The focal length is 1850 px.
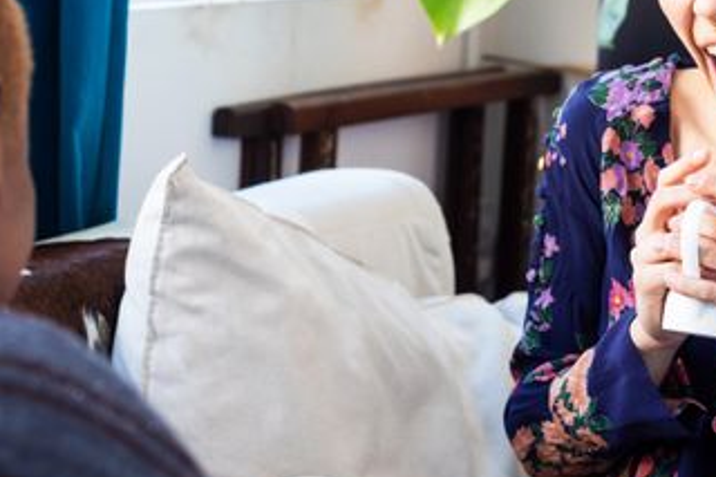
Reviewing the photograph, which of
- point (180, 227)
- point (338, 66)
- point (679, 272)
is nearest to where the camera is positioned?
point (679, 272)

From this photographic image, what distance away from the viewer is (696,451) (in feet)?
4.98

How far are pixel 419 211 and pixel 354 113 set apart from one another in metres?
0.69

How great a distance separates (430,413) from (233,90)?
931mm

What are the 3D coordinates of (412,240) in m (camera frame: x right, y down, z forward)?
(0.06, 0.00, 2.05)

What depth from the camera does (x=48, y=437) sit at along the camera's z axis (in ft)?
2.25

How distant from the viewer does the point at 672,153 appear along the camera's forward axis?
5.34 feet

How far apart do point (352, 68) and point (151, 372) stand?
4.32 feet

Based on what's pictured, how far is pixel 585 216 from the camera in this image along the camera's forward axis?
164cm

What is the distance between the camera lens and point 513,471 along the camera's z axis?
70.1 inches

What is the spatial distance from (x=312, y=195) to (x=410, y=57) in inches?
43.2

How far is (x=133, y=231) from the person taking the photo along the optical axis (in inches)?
71.5

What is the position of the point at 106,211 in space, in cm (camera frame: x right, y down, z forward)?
(-29, -3, 212)

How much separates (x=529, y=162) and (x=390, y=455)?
1583 millimetres

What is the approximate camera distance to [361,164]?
291 cm

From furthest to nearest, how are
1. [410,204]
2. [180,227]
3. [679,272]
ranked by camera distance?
[410,204], [180,227], [679,272]

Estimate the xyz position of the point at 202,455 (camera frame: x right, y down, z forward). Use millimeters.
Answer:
(-131, 183, 1582)

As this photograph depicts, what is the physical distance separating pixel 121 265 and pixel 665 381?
0.53m

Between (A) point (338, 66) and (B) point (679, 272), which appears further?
(A) point (338, 66)

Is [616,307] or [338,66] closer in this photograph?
[616,307]

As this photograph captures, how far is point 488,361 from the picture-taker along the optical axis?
6.16ft

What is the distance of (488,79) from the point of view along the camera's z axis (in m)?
3.08

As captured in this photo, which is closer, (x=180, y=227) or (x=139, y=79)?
(x=180, y=227)
